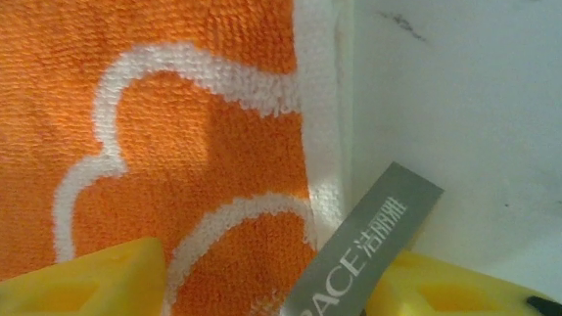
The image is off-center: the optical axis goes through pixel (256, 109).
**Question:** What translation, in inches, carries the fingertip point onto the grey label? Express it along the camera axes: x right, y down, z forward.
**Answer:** (0.5, -0.1, -0.9)

